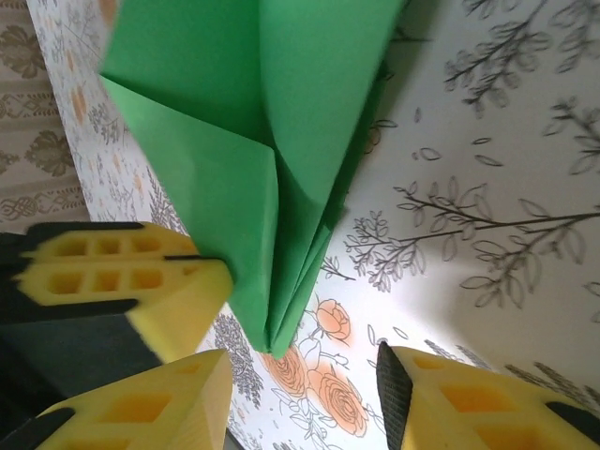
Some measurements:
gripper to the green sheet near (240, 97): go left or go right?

Left.

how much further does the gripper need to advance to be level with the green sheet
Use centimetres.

4.3 centimeters.

